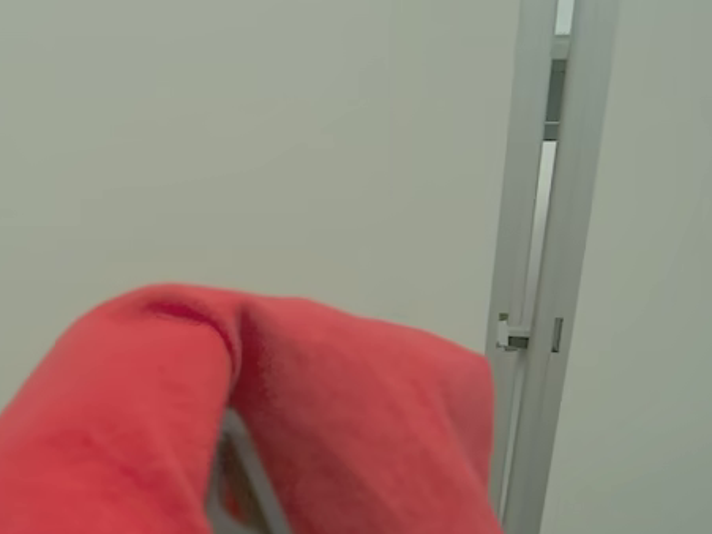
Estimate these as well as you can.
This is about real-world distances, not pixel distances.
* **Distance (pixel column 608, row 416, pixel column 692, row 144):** 26.2 cm
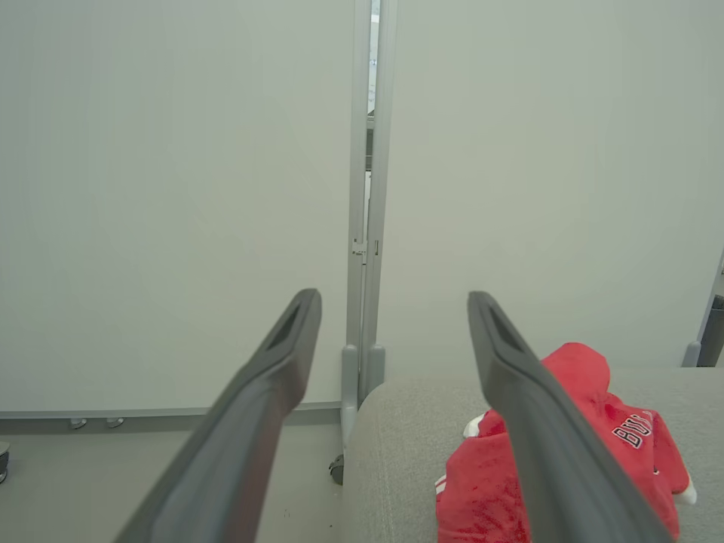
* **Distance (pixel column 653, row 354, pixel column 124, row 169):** 138.8 cm
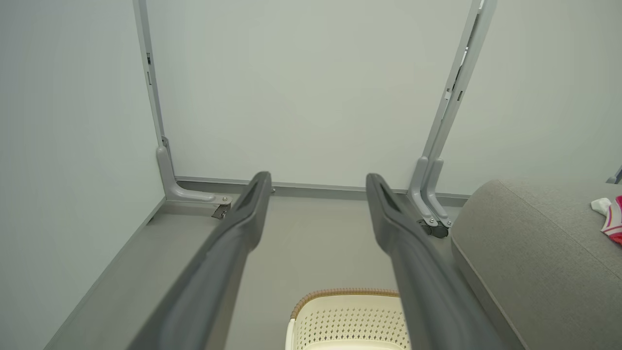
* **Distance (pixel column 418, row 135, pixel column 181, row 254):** 88.5 cm
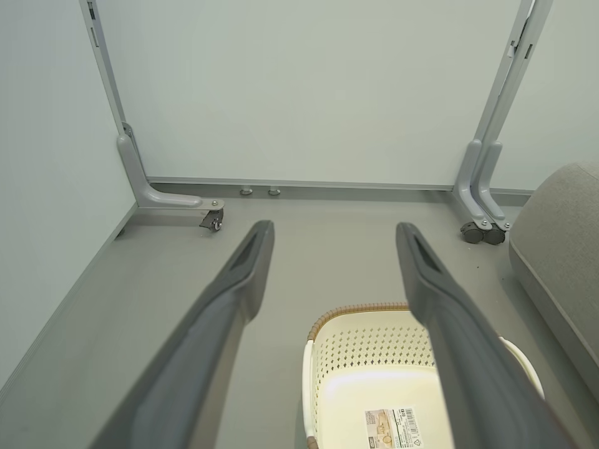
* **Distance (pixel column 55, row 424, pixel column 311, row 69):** 83.1 cm
